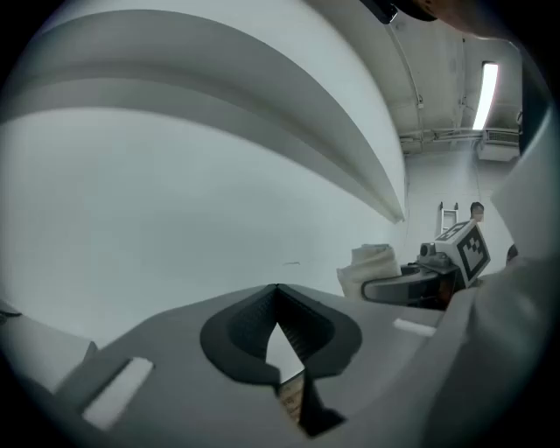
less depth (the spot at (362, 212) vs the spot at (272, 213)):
The spot at (272, 213).
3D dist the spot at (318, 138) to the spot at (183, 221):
0.566m.
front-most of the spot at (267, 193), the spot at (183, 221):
The spot at (183, 221).
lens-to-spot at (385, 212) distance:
1.208m.
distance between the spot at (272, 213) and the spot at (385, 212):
1.458m.
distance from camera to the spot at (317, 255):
0.540m.
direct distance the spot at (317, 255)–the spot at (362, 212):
0.541m.
